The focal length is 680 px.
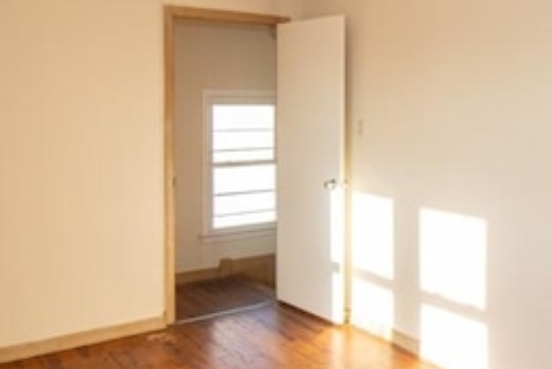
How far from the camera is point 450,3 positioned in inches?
146

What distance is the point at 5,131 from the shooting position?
4.44 meters

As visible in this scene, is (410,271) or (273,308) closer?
(410,271)

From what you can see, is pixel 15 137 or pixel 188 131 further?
pixel 188 131

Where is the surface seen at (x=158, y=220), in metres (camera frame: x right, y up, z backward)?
(-0.73, -0.24, -4.88)

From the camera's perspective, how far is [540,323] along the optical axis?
3.20 m

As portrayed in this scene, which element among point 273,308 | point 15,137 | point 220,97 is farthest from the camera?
point 220,97

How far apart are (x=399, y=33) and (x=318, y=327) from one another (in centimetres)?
207

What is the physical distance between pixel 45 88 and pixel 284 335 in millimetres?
2121

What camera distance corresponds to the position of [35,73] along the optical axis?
448 centimetres

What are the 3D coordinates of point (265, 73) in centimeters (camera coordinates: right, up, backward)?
(-6, 102, -642)

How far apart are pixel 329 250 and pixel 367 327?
0.59 m

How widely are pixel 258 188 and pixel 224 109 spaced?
800 millimetres

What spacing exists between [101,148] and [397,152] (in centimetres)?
187

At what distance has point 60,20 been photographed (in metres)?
4.51

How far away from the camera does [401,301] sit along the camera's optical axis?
14.0 feet

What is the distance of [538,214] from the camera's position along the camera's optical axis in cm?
317

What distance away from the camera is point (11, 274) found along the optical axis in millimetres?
4518

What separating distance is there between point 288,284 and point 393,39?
81.8 inches

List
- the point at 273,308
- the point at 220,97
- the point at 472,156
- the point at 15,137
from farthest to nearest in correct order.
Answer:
1. the point at 220,97
2. the point at 273,308
3. the point at 15,137
4. the point at 472,156

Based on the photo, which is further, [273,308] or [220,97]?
[220,97]

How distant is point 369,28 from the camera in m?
4.45

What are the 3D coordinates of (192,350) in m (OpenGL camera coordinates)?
(-0.47, -1.04, -4.51)
